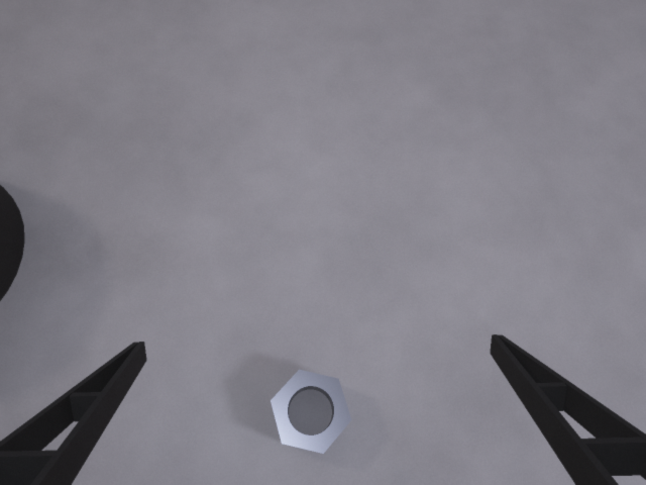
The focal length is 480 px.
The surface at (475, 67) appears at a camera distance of 31.2 centimetres.
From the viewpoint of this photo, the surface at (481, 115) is 29.8 centimetres away.
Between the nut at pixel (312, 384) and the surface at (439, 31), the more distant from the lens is the surface at (439, 31).
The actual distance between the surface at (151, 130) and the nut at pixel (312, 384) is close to 17.5 centimetres.
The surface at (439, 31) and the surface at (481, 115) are 7.0 centimetres apart.
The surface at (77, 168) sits 27.3 centimetres from the camera.
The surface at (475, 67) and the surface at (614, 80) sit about 9.0 centimetres from each other.
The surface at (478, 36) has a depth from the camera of 32.2 centimetres.
